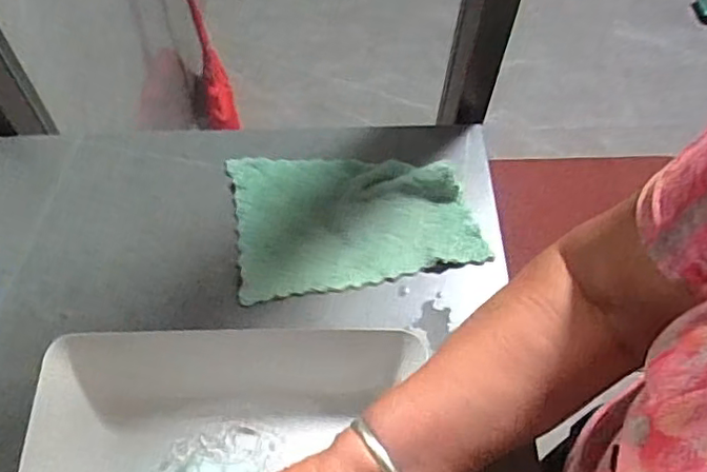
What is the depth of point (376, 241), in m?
0.58
